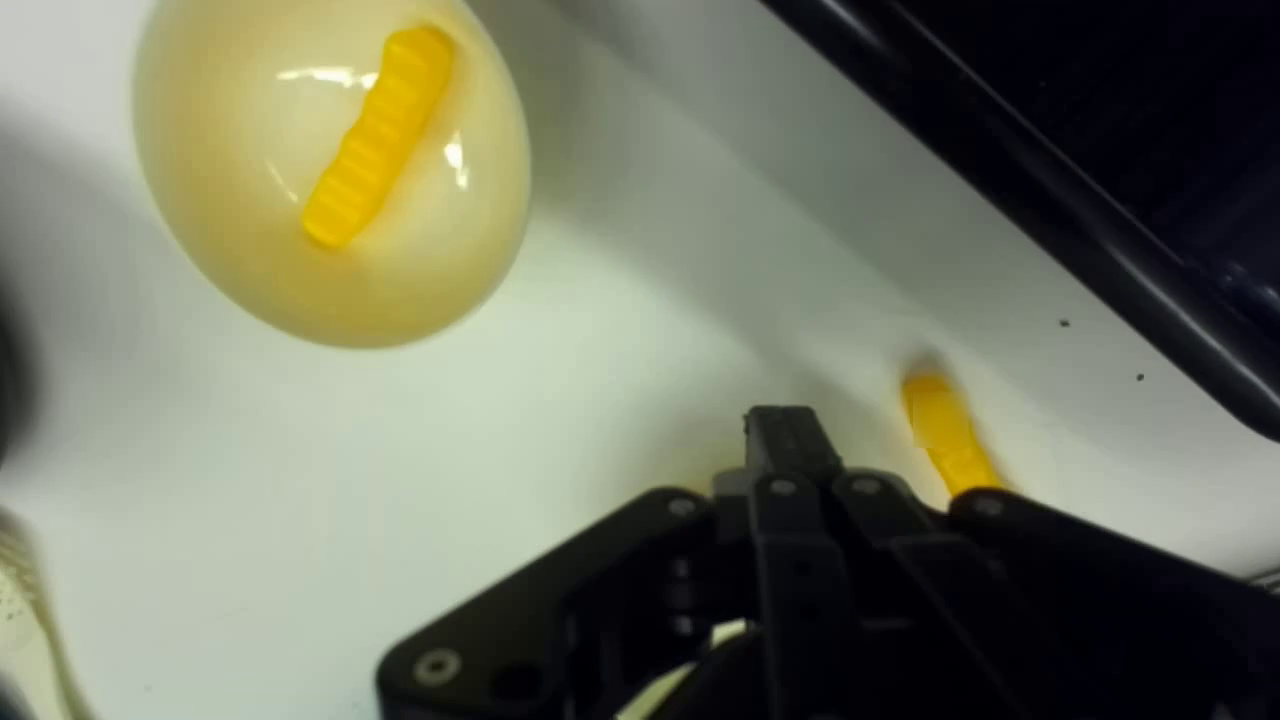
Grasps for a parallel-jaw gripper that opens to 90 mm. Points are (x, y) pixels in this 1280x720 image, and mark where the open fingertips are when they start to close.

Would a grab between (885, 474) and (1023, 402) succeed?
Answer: Yes

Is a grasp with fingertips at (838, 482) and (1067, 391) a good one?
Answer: Yes

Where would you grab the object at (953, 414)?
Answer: [[878, 460], [1014, 404]]

